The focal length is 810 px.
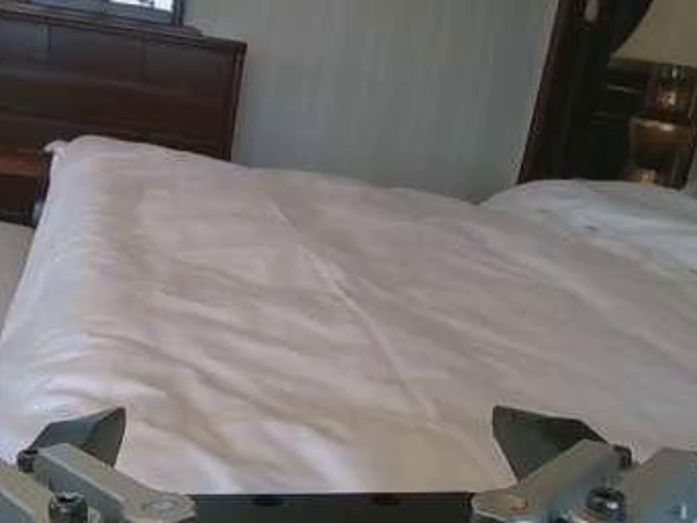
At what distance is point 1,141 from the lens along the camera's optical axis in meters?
2.97

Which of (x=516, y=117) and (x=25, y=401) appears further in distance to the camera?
(x=516, y=117)

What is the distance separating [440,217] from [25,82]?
2051 millimetres

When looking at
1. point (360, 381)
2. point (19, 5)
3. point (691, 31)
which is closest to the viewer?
point (360, 381)

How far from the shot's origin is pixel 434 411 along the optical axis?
660mm

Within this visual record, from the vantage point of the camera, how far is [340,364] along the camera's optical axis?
2.360ft

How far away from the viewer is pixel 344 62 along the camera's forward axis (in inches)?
147.76

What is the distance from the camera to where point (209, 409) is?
23.24 inches

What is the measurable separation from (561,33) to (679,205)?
7.492 feet

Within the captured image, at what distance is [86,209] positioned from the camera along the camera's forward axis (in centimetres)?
117.2

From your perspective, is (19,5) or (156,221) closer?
(156,221)

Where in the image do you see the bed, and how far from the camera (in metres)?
[326, 331], 0.787 metres

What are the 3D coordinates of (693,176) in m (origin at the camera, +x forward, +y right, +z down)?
(2.989, 1.221, -0.304)

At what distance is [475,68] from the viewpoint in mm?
3952

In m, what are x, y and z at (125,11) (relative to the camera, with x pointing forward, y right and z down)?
(3.371, -0.958, -1.080)

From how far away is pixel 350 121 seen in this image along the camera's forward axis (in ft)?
12.61

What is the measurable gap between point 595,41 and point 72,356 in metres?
3.71

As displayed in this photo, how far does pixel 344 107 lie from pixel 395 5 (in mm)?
522
